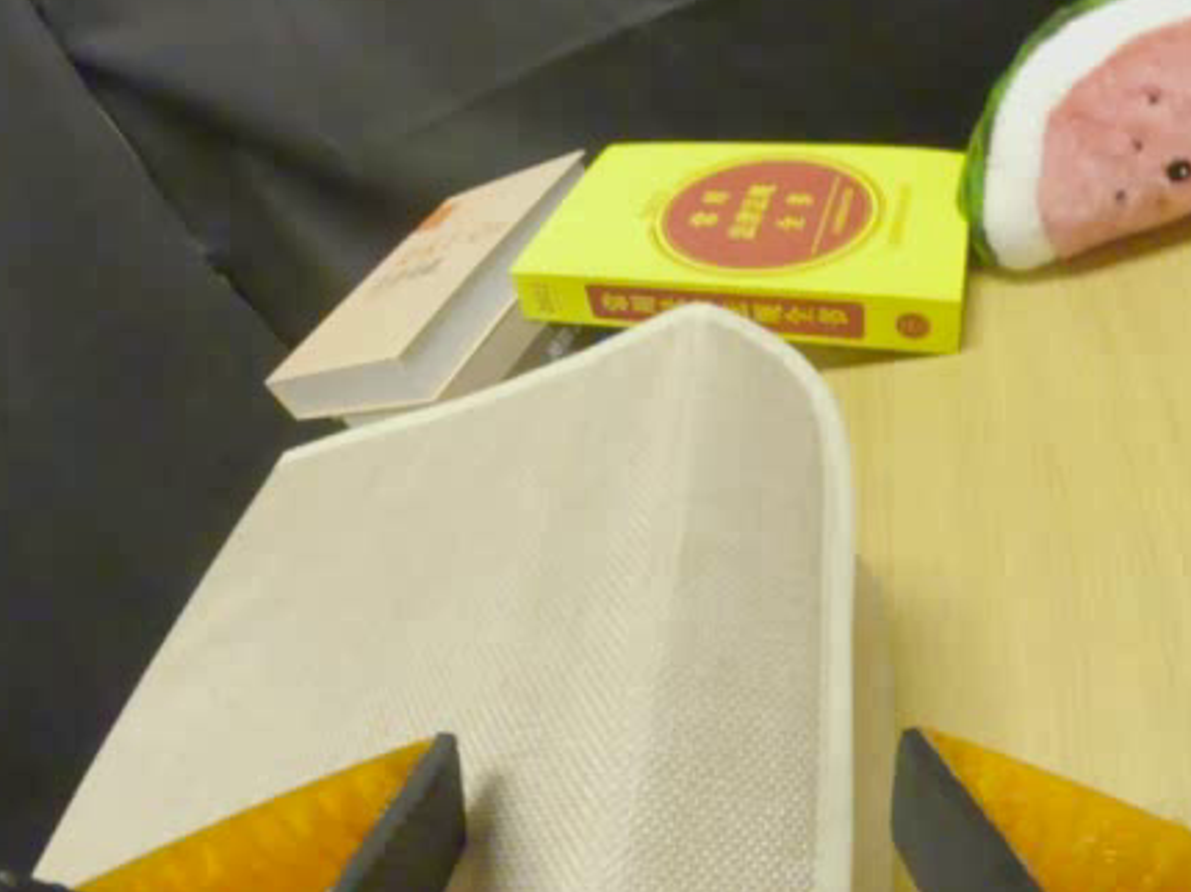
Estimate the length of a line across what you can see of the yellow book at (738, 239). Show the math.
Actual size ~ 26.1 cm
Edge pixels: (540, 227), (963, 253)
Apparent size = sqrt((963 - 540)**2 + (253 - 227)**2) = 424 px
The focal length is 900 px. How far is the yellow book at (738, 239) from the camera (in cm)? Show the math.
Distance = focal length * actual size / apparent size = 900 * 26.1 / 424 = 55.4 cm
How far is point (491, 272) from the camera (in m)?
0.58
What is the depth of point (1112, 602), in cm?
29.7
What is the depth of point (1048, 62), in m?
0.44
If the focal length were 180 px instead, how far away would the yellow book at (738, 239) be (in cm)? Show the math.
Distance = focal length * actual size / apparent size = 180 * 26.1 / 424 = 11.1 cm
